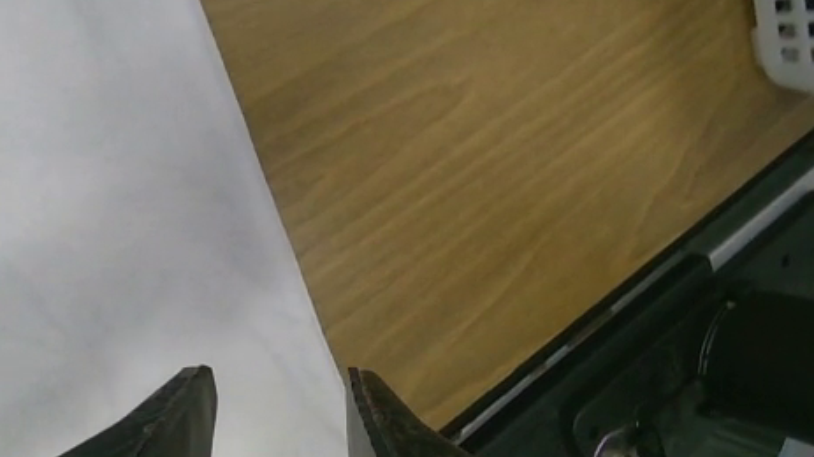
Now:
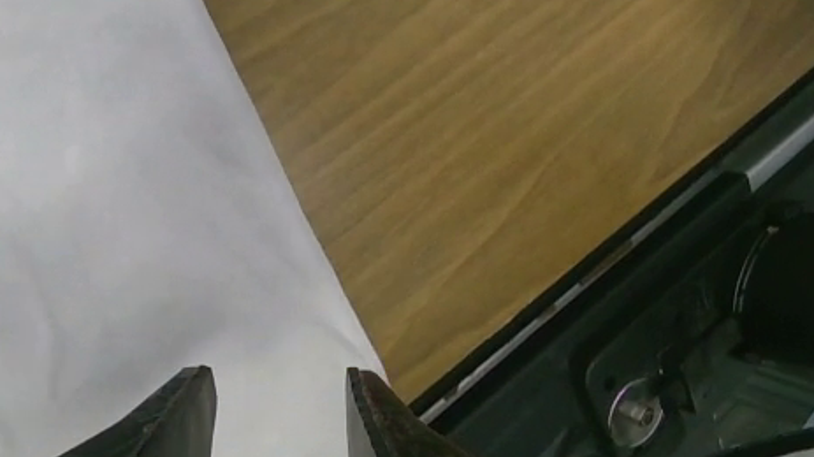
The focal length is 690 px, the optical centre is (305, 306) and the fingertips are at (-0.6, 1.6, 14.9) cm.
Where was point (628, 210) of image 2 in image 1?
[609, 283]
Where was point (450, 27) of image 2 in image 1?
[468, 129]
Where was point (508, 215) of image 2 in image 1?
[511, 284]
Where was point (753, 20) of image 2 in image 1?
[711, 130]
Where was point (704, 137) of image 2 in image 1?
[672, 224]
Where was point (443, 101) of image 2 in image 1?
[460, 188]
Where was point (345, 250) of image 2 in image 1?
[376, 309]
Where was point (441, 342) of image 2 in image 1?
[451, 391]
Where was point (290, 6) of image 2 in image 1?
[343, 111]
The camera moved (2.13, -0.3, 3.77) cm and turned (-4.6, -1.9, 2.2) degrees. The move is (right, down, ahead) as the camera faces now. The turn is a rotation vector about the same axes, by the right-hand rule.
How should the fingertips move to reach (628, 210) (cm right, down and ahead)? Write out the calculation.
Match in image 1: (609, 283)
Lens distortion: small
Without the rotation = (609, 283) rotated by (4.6, 1.9, -2.2) degrees = (637, 214)
Disparity in x = 637 - 628 = 9 px, too small to triangulate
Depth ~ 25.5 cm
Right of the camera = (x - centre x) * depth / focal length = (628 - 305) * 25.5 / 690 = 11.9 cm
Down from the camera = (y - centre y) * depth / focal length = (210 - 306) * 25.5 / 690 = -3.5 cm
From the fingertips = (right, down, depth) - fingertips = (11.9, -3.5, 25.5) - (-0.6, 1.6, 14.9) = (12.5, -5.1, 10.6) cm
Is that point where the fingertips would close? no
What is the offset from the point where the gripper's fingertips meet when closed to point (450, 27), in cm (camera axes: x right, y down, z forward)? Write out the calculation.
Match in image 1: (468, 129)
Lens distortion: small
Without the rotation = (468, 129) rotated by (4.6, 1.9, -2.2) degrees = (488, 60)
Disparity in x = 488 - 450 = 38 px
Pixels from centre = 488 - 305 = 183 px
Depth = (focal length * move right - pixels from centre * move ahead) / disparity = (690 * 2.13 - 183 * 3.77) / 38 = (1469.7 - 689.91) / 38 = 779.79 / 38 = 20.5 cm
Right of the camera = (x - centre x) * depth / focal length = (450 - 305) * 20.5 / 690 = 4.3 cm
Down from the camera = (y - centre y) * depth / focal length = (27 - 306) * 20.5 / 690 = -8.3 cm
From the fingertips = (right, down, depth) - fingertips = (4.3, -8.3, 20.5) - (-0.6, 1.6, 14.9) = (4.9, -9.9, 5.6) cm
Is that point where the fingertips would close? no
